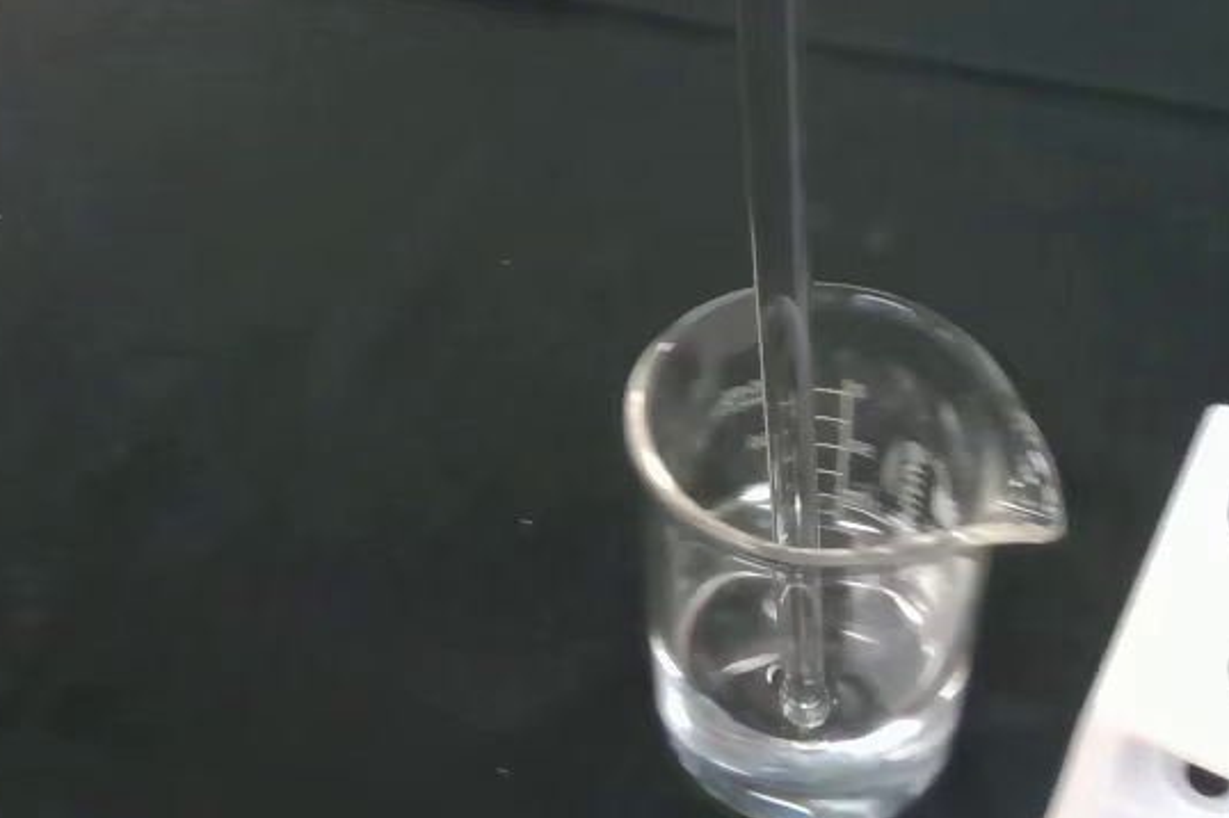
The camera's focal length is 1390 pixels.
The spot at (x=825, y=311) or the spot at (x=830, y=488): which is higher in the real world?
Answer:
spot at (x=825, y=311)
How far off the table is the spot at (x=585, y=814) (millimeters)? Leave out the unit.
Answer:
0
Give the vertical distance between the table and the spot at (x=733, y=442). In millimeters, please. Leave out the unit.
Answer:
60
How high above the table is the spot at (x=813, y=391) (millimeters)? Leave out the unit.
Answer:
70
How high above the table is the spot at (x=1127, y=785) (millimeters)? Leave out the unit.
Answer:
50
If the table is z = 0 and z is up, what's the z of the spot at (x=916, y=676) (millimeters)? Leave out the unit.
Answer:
37
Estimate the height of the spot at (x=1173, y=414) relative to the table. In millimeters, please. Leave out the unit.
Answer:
0
